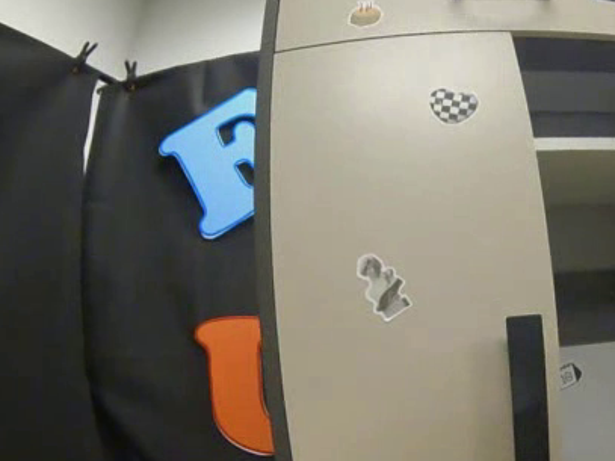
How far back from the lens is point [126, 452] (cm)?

89.1

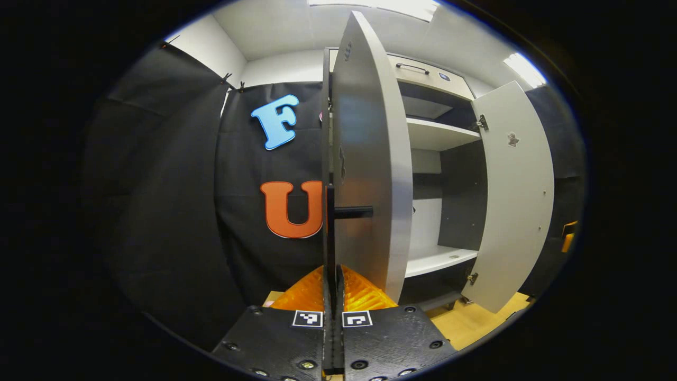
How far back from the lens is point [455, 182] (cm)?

50.9

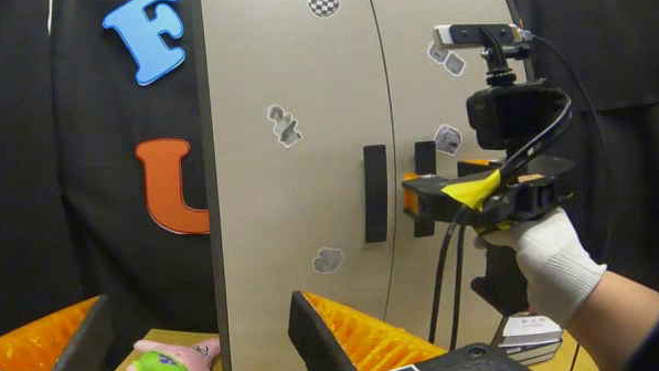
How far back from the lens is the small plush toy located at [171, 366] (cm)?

65.4

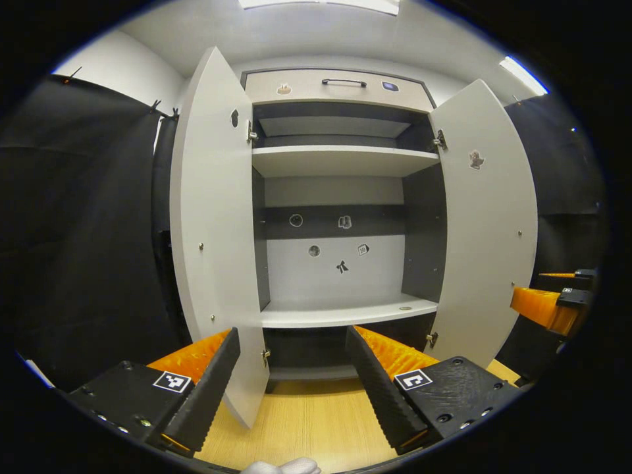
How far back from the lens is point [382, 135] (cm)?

59.0

